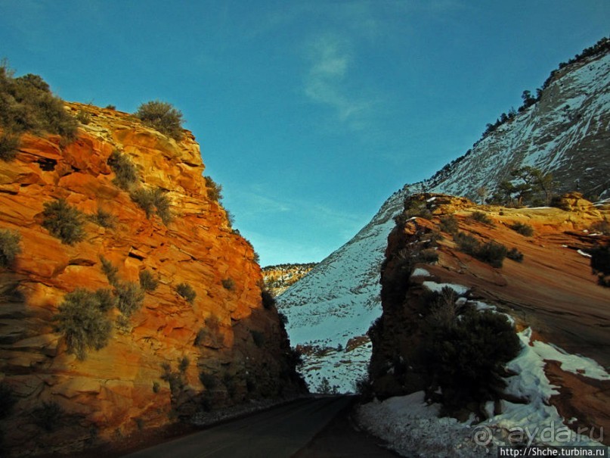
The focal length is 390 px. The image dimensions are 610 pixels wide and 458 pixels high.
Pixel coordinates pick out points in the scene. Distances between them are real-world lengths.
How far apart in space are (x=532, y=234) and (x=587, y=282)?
598 cm

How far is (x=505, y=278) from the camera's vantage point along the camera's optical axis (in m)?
16.5

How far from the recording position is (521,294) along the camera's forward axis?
14977mm

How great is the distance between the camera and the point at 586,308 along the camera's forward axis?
13930 mm

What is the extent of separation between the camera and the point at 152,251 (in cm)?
1648

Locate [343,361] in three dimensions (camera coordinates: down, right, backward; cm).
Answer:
(1900, 554, -5534)

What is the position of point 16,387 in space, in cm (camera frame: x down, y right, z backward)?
(349, -638, -852)

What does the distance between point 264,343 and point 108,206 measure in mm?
14156

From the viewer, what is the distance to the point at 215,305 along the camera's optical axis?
20.2 m

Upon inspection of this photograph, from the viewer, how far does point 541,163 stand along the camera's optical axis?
195 feet

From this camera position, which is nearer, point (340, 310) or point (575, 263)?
point (575, 263)

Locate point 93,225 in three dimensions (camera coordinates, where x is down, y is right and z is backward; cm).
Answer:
(-13, -737, -1341)

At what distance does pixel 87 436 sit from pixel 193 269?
408 inches

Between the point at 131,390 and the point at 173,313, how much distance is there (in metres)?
4.84

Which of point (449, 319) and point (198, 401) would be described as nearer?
point (449, 319)

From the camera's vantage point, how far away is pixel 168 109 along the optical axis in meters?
23.7

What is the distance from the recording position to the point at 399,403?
13.6m

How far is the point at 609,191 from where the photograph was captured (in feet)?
126

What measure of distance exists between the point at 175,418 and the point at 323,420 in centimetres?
606

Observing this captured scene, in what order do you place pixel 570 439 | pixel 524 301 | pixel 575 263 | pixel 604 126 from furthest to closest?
1. pixel 604 126
2. pixel 575 263
3. pixel 524 301
4. pixel 570 439

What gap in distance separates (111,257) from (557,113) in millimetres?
81321

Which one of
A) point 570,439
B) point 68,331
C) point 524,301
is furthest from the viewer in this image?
point 524,301

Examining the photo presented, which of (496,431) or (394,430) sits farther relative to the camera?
(394,430)
